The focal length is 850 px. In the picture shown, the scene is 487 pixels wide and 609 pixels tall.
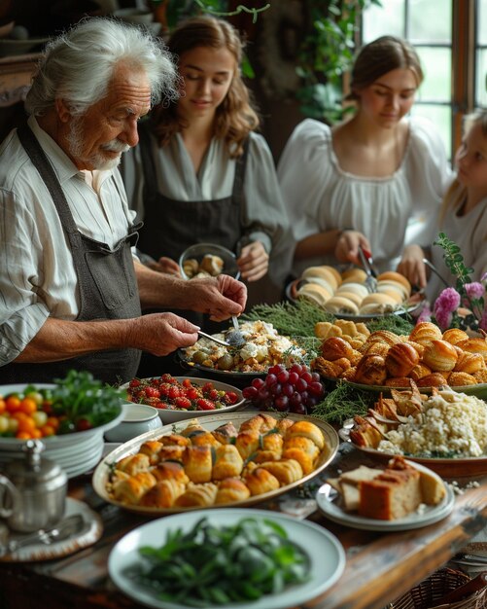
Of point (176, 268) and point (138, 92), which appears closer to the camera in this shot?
point (138, 92)

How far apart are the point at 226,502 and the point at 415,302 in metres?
1.89

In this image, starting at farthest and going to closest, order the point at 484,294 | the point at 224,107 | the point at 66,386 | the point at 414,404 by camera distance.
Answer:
the point at 224,107
the point at 484,294
the point at 414,404
the point at 66,386

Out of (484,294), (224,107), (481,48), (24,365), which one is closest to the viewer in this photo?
(24,365)

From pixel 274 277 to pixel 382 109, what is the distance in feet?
3.34

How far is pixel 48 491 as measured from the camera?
5.17 ft

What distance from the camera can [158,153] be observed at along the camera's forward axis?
3.87 metres

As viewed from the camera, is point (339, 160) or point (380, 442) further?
point (339, 160)

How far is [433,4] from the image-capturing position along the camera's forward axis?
5.11 m

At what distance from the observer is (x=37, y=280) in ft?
8.05

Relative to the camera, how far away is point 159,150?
3.88 m

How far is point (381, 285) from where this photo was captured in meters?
3.61

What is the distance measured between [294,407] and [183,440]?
16.7 inches

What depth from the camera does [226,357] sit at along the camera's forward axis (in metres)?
2.71

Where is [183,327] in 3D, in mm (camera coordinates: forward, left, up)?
(2426, 172, -65)

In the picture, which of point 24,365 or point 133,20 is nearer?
point 24,365

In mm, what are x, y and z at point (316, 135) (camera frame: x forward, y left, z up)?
(4395, -377, 872)

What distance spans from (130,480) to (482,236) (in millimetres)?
2508

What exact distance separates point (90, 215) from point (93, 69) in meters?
0.46

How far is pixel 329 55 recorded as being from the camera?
17.6 ft

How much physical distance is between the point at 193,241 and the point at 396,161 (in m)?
1.20

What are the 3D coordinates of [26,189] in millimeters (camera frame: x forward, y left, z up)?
(2434, 620, 330)

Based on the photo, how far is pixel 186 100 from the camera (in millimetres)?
3732
